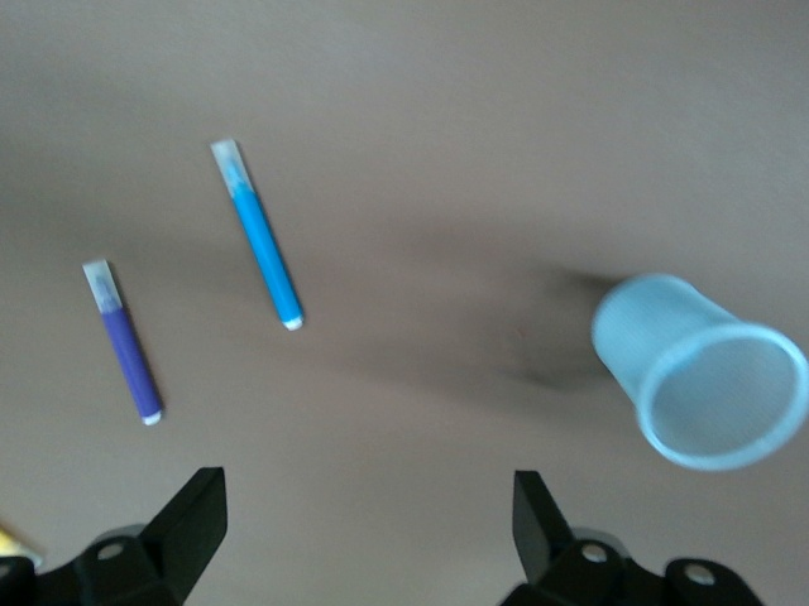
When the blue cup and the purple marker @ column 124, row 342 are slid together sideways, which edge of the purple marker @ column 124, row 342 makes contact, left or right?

Right

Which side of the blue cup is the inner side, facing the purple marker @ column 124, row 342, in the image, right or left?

Left

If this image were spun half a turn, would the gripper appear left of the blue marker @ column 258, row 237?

Yes

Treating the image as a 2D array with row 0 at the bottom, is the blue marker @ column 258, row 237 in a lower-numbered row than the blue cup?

No

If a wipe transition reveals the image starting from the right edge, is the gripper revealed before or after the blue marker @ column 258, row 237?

Before

